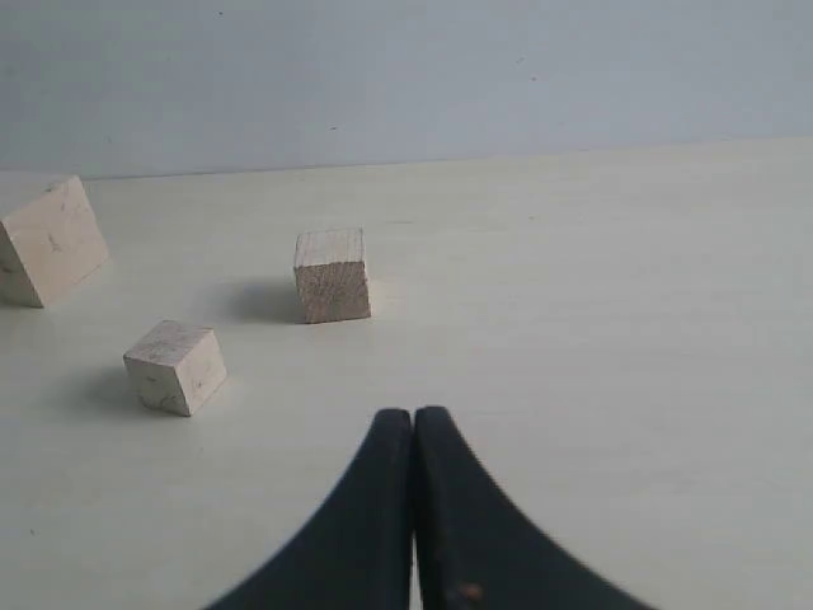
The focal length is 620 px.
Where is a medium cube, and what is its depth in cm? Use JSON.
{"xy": [332, 275], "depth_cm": 43.2}
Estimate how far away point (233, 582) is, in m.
0.294
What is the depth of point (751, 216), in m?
0.532
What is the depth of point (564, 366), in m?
0.396
